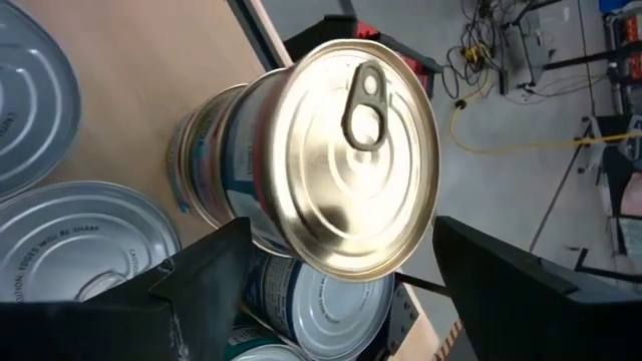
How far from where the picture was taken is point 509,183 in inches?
103.41

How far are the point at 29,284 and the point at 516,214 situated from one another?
3.140 m

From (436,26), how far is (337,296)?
6.998 feet

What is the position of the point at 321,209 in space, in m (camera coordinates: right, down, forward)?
(0.001, 0.010, 0.105)

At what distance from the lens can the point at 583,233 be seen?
3.870 m

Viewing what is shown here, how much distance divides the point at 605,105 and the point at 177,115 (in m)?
5.411

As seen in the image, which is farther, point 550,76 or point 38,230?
point 550,76

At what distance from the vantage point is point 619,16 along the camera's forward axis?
3.693 m

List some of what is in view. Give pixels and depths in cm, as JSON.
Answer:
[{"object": "gold-toned pull-tab lid", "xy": [353, 155], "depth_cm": 11.3}]

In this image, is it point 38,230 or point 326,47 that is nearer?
point 326,47

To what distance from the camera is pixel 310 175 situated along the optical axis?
102mm

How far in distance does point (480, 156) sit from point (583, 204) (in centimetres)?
255.5

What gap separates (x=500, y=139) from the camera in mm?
2513

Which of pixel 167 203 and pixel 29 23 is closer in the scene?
pixel 29 23

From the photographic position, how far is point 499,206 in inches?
99.24

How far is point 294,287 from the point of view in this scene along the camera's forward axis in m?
0.170

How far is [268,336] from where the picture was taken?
17.5 centimetres

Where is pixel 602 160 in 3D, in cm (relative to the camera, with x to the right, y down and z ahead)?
(355.5, -21.7, 405.7)
